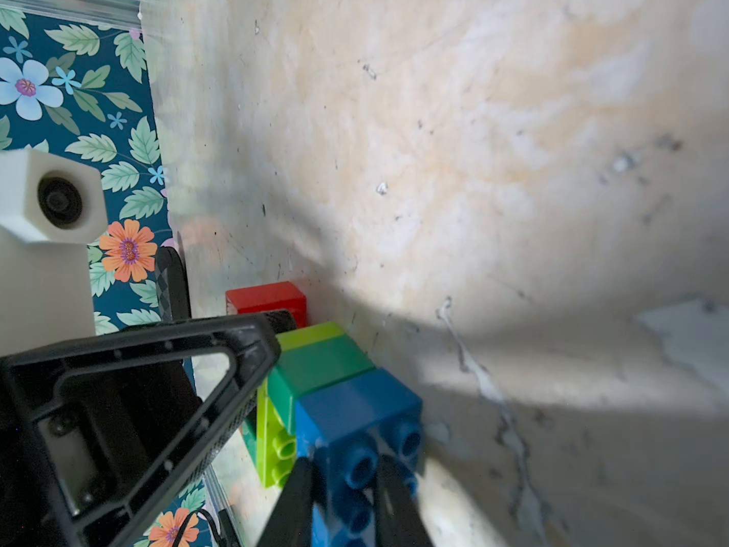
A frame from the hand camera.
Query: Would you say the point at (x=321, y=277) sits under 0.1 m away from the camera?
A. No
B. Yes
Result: A
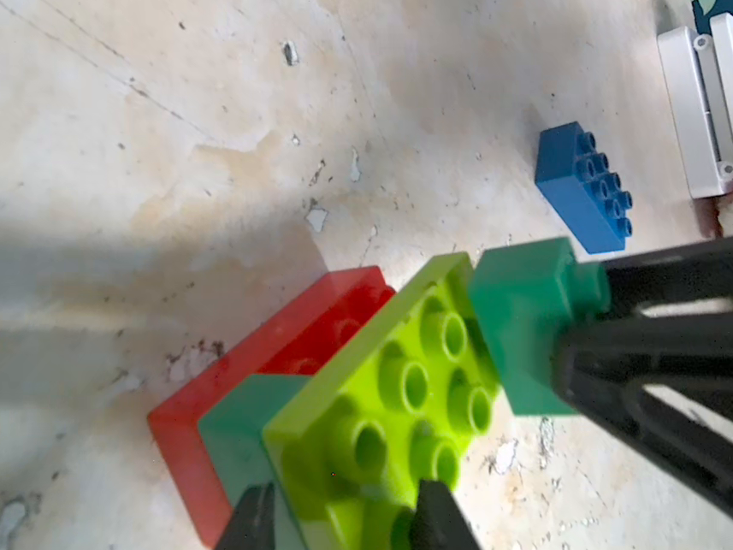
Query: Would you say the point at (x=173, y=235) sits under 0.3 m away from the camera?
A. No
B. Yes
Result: B
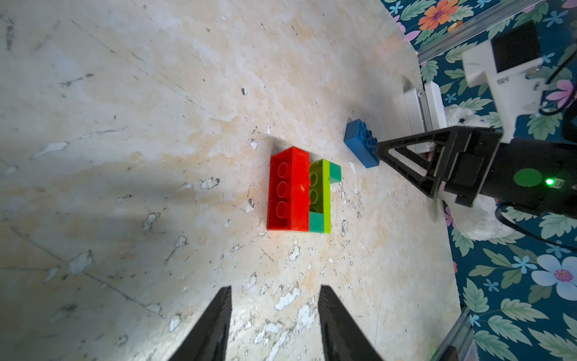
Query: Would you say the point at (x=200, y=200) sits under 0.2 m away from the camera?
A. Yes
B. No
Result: A
